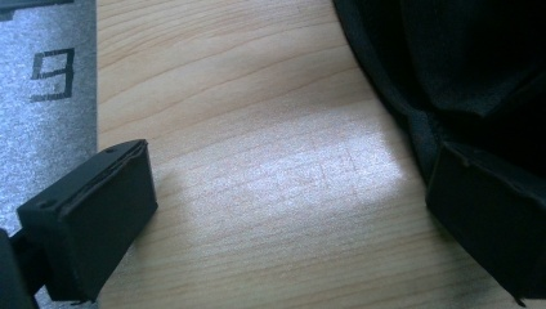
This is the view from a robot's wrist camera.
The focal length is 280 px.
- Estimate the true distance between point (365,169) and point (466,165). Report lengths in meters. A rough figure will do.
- It comes to 0.04m.
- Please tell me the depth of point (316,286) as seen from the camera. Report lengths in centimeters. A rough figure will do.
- I'd say 9cm.
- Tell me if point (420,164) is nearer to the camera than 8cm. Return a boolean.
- false
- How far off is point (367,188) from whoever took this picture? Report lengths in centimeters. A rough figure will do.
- Maybe 10cm.
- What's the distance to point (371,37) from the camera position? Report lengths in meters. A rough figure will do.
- It's roughly 0.12m from the lens.
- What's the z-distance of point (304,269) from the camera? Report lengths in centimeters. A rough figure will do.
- Close to 9cm.
